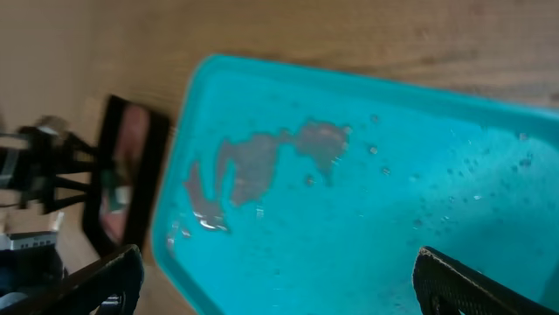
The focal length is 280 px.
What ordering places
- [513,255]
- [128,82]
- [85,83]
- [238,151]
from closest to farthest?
1. [513,255]
2. [238,151]
3. [128,82]
4. [85,83]

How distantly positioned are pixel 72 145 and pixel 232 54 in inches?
10.55

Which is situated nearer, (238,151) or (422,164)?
(422,164)

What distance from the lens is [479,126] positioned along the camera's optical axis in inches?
7.53

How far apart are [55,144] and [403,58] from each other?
1.470ft

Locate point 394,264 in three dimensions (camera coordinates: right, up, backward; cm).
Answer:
(9.0, -8.3, -21.6)

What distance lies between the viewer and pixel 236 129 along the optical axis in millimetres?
346

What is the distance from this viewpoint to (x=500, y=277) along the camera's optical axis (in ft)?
0.578

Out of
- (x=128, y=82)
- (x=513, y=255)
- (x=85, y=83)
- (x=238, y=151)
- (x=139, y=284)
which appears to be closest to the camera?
(x=139, y=284)

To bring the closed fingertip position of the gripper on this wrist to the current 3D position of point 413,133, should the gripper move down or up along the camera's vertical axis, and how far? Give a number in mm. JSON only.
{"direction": "up", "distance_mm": 53}

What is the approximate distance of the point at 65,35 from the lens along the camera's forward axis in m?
0.730

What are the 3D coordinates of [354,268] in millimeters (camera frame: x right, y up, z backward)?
(64, -93, -236)

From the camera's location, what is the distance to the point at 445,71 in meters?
0.211

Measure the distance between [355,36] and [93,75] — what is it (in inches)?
28.04

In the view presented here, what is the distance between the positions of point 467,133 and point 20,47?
0.955 m

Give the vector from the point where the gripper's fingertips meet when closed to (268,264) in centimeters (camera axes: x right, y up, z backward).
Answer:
(-0.8, -7.7, -19.8)

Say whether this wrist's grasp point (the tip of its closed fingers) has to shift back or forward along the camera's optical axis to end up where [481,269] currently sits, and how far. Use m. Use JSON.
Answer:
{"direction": "forward", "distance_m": 0.088}

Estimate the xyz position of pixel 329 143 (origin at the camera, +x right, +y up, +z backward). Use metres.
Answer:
(0.049, 0.012, -0.263)

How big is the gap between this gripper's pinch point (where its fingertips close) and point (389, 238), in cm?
15.6

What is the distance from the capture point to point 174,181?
1.363ft

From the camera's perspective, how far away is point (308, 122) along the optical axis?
11.01 inches

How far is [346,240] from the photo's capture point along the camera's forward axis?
0.796ft

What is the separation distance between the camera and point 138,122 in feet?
1.672

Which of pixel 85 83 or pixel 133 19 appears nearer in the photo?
pixel 133 19

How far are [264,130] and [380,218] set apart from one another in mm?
154

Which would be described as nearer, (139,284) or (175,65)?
(139,284)

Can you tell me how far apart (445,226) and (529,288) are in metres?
0.053
